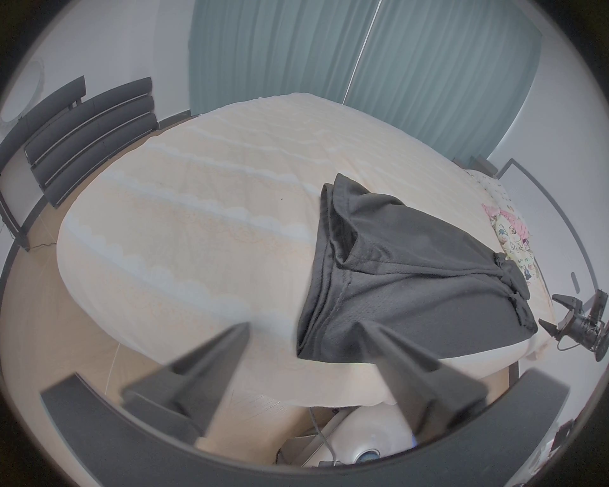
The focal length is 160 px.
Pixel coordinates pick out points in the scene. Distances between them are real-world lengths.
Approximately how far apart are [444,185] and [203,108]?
245.1 centimetres

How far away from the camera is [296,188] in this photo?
186mm

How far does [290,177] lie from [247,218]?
89 mm

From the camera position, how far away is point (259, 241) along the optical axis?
5.18 inches

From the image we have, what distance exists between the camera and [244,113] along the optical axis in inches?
13.08

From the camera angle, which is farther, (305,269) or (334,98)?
(334,98)

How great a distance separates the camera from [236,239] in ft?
0.415

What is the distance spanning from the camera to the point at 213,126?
0.248 m

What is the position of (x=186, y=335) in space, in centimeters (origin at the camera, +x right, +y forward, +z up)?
(-7.1, 7.9, -5.6)

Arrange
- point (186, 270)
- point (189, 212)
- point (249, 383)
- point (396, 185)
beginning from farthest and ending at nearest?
point (396, 185), point (189, 212), point (186, 270), point (249, 383)

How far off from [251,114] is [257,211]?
1.187 ft

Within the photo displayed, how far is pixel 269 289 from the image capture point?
0.362ft

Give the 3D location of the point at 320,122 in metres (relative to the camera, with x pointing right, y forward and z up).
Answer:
(0.049, 0.421, 0.361)

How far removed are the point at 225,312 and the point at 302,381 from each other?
0.064 metres

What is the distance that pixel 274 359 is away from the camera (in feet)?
0.277

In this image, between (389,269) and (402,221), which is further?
(402,221)

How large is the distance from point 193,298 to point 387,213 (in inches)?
8.34

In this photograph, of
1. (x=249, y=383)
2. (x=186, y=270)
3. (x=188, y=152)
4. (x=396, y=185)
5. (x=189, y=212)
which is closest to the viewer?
(x=249, y=383)

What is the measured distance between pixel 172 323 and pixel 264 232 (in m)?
0.096

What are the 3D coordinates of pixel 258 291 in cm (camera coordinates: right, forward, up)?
(-3.1, 10.7, -3.3)

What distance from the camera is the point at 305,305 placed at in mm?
111

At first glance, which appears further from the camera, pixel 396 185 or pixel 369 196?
pixel 396 185

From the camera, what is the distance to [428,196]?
0.299 metres
